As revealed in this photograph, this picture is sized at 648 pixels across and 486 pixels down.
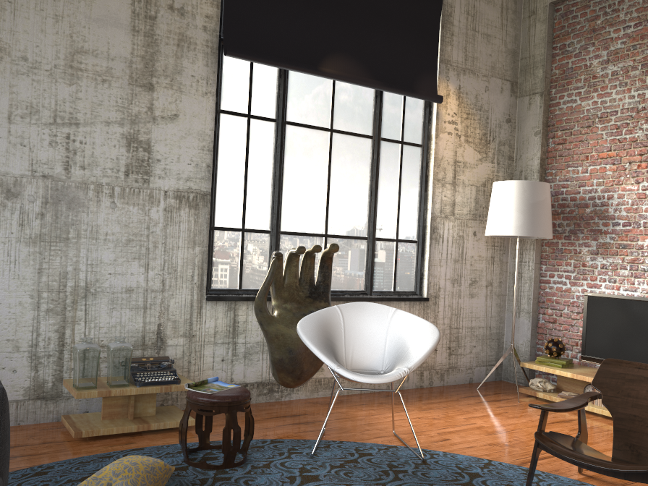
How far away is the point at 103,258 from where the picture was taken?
5094 mm

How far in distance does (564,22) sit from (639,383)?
15.1 ft

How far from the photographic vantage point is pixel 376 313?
501cm

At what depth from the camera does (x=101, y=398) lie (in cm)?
511

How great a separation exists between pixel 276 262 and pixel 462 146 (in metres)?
2.98

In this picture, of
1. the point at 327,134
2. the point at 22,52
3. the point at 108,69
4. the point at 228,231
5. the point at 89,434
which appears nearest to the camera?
the point at 89,434

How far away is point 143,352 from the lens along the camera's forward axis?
5277 millimetres

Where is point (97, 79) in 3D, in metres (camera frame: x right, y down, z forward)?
(-1.77, -1.28, 5.05)

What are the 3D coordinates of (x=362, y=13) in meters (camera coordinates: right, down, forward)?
(0.38, -2.26, 6.35)

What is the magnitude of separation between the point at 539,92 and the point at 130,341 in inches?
204

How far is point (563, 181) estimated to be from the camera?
7088 millimetres

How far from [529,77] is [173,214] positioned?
4505mm

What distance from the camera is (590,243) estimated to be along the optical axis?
6754 millimetres

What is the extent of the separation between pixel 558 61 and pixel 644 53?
1036 mm

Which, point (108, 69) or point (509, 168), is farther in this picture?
point (509, 168)

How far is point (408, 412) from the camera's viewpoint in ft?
18.9

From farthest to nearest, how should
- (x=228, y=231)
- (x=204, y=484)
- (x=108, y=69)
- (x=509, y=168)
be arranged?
(x=509, y=168)
(x=228, y=231)
(x=108, y=69)
(x=204, y=484)

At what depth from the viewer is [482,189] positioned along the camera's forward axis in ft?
23.9

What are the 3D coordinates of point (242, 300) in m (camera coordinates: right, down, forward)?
(-0.72, 0.51, 5.69)

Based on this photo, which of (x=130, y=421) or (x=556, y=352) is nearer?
(x=130, y=421)

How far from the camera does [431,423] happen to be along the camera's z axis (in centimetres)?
542

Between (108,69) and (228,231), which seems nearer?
(108,69)

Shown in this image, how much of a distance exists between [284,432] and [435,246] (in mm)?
2866
